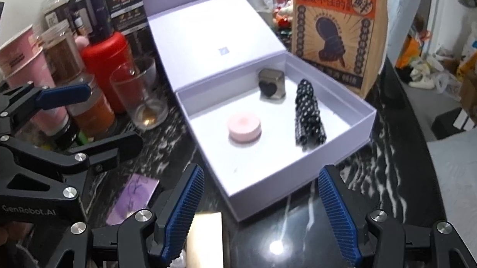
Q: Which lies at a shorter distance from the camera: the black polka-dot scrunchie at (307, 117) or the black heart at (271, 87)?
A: the black polka-dot scrunchie
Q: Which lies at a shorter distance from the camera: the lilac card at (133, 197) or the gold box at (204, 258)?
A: the gold box
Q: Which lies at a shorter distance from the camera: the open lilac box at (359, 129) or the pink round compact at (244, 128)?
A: the open lilac box
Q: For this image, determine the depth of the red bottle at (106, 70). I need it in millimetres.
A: 373 millimetres
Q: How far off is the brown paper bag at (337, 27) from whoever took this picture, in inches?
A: 14.1 inches
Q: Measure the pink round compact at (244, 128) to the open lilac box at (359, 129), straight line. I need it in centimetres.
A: 16.1 centimetres
